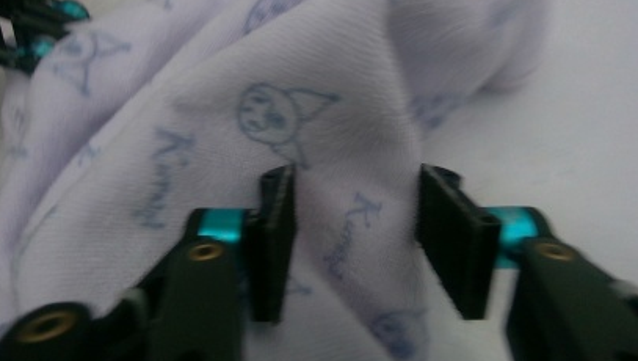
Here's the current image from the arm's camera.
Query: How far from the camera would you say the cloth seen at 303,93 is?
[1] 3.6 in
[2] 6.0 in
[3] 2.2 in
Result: [1] 3.6 in
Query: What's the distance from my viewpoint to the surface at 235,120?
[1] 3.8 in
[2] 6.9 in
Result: [1] 3.8 in
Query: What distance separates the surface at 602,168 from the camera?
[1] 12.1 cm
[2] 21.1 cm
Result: [1] 12.1 cm
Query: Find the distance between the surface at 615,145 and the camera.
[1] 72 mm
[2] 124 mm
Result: [2] 124 mm
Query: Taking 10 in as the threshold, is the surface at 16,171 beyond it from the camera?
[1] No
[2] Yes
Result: [1] No
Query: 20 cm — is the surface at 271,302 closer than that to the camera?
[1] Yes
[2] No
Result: [1] Yes
